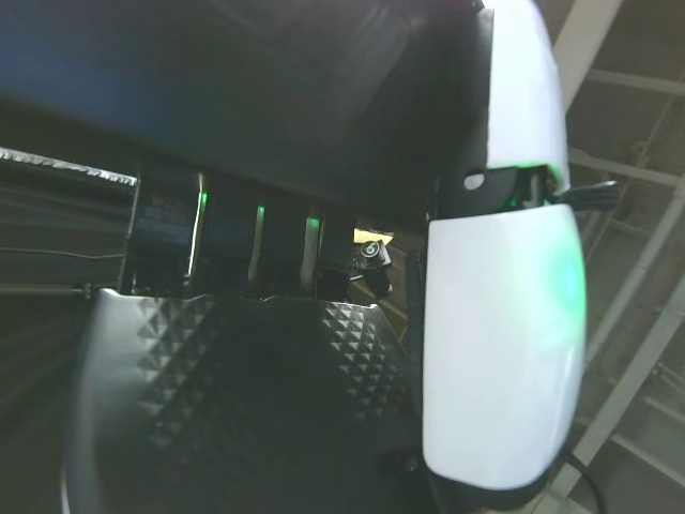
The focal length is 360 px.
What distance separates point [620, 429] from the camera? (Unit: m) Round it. Looks like 2.1 m.
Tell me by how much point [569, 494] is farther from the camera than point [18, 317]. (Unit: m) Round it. The gap is 1.9 m.
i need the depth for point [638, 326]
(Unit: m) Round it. It's roughly 2.0 m from the lens.
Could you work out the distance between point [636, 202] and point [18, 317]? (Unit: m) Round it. Approximately 2.5 m.
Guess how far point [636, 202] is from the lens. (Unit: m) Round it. Around 1.9 m.
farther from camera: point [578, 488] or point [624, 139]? Point [578, 488], it's more distant.
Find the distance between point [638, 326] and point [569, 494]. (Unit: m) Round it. Just about 1.3 m.
